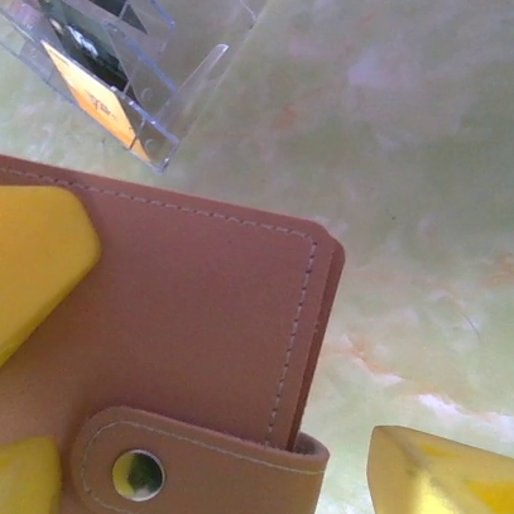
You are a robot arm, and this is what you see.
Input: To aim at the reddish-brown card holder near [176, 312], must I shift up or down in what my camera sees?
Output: Up.
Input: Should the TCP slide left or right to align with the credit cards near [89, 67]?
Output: Left.
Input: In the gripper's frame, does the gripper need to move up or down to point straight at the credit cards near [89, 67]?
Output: Up.
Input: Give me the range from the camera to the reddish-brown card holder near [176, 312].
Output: ~8.8 cm.
